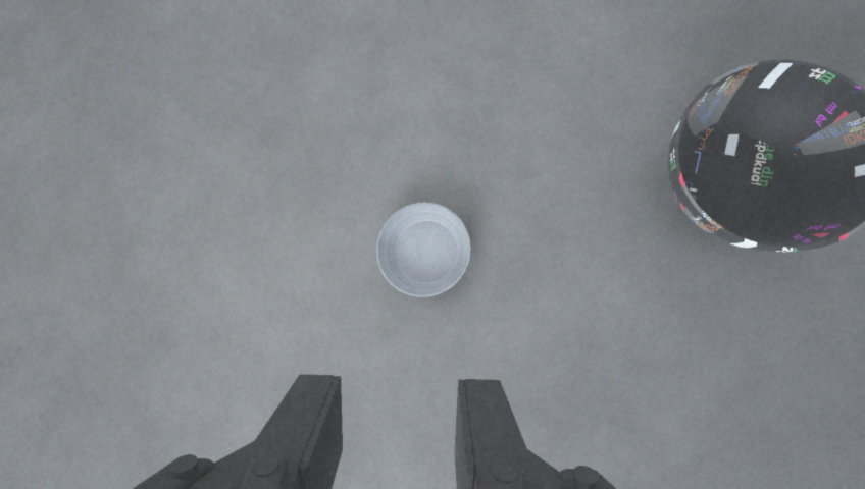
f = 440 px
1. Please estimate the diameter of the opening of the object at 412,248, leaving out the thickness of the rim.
6 cm
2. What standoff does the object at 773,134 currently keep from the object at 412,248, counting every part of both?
11 cm
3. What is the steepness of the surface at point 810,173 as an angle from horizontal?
55°
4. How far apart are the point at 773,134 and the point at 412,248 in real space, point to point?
22 cm
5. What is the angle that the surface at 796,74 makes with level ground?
83°
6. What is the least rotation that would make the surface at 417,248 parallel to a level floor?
0°
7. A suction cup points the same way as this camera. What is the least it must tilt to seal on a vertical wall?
77°
